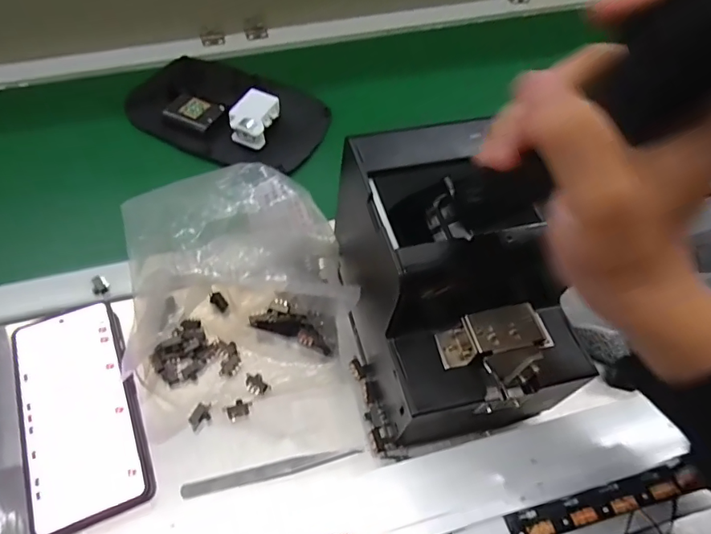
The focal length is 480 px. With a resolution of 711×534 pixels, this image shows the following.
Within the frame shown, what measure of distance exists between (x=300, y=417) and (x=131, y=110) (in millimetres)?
397

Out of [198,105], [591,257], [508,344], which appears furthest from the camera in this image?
[198,105]

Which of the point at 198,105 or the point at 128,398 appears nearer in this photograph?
the point at 128,398

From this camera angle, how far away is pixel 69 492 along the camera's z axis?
31.1 cm

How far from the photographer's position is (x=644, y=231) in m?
0.21

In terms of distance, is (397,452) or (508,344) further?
(397,452)

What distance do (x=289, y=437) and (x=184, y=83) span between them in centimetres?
43.2

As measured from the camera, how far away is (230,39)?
63.2 cm

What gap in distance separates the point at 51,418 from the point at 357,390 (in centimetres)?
23.2

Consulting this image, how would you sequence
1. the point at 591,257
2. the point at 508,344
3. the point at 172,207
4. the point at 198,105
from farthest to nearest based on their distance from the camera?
the point at 198,105 > the point at 172,207 > the point at 508,344 > the point at 591,257

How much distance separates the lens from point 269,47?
635mm

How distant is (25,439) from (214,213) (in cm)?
21.2

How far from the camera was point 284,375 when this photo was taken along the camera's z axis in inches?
15.01

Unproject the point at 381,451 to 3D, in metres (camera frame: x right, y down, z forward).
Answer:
(0.018, 0.135, 0.354)

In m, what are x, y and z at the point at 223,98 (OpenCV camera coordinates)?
(-0.158, -0.201, 0.559)

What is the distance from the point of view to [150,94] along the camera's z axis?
21.11 inches

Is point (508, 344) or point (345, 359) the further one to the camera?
point (345, 359)

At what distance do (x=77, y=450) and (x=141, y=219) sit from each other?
0.19 metres

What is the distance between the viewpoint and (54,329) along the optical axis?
0.37 m

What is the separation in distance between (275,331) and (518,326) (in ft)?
0.63

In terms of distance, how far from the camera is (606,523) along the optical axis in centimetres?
31.8

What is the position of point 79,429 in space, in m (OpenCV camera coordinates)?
(-0.203, 0.119, 0.334)

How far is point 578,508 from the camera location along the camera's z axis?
12.47 inches
